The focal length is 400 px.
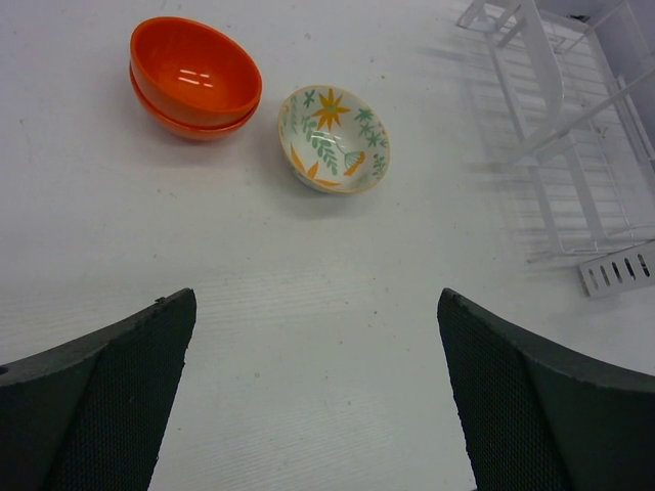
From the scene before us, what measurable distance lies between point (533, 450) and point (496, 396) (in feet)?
0.058

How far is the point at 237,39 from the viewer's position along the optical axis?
1.477ft

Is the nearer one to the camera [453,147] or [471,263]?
[471,263]

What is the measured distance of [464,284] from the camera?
1.543ft

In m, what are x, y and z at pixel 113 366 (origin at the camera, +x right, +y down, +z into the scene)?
(-0.052, 0.028, 0.093)

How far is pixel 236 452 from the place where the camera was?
1.064ft

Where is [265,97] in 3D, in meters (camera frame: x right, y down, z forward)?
(-0.076, -0.167, 0.441)

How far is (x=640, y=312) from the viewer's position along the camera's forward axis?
0.581 metres

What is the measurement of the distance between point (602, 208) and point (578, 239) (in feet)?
0.322

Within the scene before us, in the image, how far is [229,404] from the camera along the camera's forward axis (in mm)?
334

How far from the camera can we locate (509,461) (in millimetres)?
91

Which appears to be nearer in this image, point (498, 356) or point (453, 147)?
point (498, 356)

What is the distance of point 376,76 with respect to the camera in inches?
20.40

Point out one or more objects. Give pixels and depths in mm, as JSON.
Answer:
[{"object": "orange bowls", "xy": [194, 77], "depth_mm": 380}]

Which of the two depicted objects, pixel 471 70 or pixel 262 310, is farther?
pixel 471 70

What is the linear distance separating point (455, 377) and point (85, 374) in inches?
4.06

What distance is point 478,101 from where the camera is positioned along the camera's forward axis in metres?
0.585

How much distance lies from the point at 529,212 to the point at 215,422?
1.568ft
